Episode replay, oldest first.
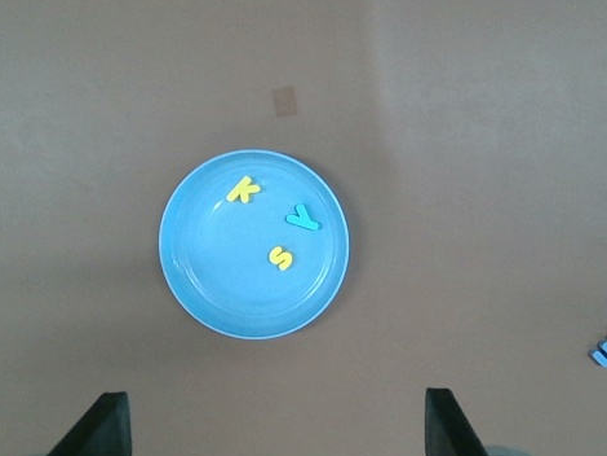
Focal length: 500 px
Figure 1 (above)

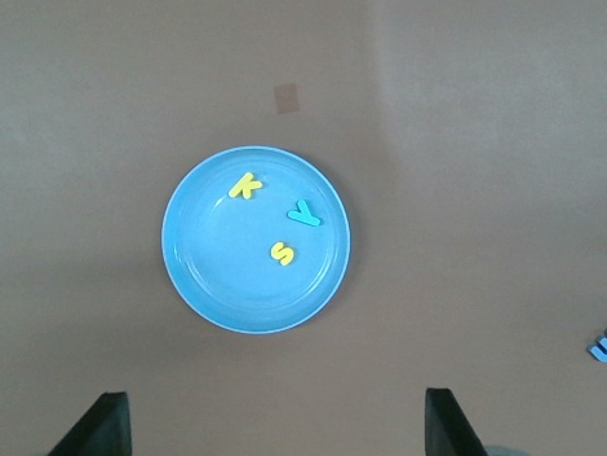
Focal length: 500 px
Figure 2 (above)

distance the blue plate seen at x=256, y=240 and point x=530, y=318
311 millimeters
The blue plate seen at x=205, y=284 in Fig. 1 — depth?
545 millimeters
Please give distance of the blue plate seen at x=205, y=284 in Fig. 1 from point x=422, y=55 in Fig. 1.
334 millimeters
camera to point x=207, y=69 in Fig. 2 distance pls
532 millimeters
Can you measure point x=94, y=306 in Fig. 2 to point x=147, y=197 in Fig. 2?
138 millimeters
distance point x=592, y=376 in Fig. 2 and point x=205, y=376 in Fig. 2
429 millimeters
